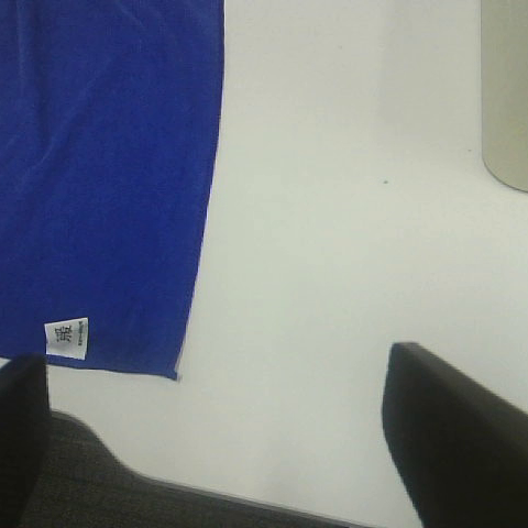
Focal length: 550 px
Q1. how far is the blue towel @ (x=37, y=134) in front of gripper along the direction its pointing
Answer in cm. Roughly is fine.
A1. 35 cm

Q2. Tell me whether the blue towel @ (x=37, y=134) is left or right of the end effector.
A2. left

